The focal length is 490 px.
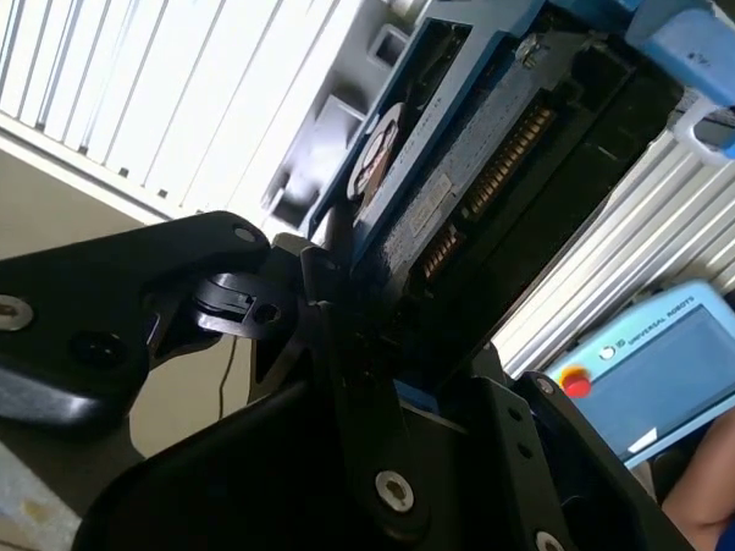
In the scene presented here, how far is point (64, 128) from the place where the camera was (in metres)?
0.450

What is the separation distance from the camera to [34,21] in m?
0.403

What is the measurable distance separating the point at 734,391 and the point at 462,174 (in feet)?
2.236

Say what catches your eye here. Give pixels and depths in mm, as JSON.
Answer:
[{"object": "pendant", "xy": [669, 356], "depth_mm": 555}]

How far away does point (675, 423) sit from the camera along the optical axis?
2.019 ft

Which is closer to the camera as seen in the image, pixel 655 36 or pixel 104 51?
pixel 655 36

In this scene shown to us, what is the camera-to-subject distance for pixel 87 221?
1.388m

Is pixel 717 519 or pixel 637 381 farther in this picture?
pixel 717 519

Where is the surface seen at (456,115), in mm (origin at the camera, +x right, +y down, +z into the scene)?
(22, -40, 122)

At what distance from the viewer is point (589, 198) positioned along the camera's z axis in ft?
0.308

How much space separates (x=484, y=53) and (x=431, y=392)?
0.268ft

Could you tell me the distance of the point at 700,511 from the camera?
75.6cm

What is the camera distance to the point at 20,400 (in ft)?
0.197

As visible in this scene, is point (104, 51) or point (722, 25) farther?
point (104, 51)

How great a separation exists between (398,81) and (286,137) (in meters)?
0.293

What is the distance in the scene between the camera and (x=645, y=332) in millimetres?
531

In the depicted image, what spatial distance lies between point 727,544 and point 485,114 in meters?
0.958

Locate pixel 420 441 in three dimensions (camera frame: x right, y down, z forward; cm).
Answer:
(1.0, 3.1, 9.0)
